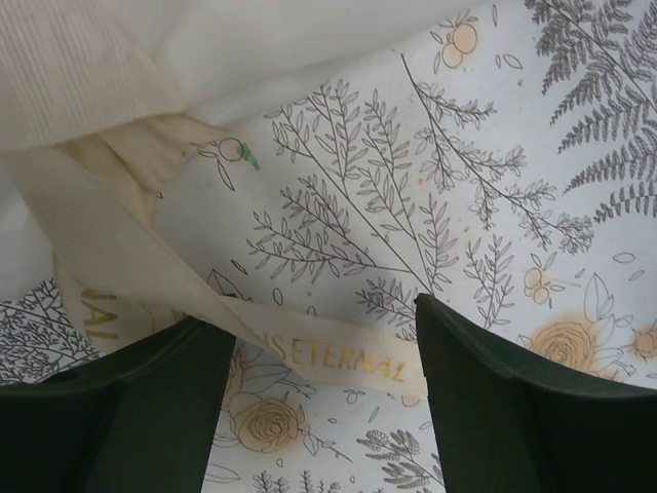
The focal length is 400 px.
Looking through the camera, the spot at (580,234) is about one hundred eighty millimetres away.
In camera coordinates, the spot at (291,130) has a depth of one hundred forty-one millimetres.
The spot at (130,464) sits seventy-two millimetres from the camera.
The vector from the spot at (234,25) to the spot at (580,234) has a length of one hundred sixty-nine millimetres.
From the viewpoint of this photo, the spot at (457,463) is ninety-nine millimetres away.
By my estimate, the spot at (262,198) is one hundred forty-five millimetres from the camera.
The distance of the spot at (34,193) from the spot at (457,463) is about one hundred twelve millimetres.
The camera sees the spot at (34,193) at a depth of seventy-seven millimetres.
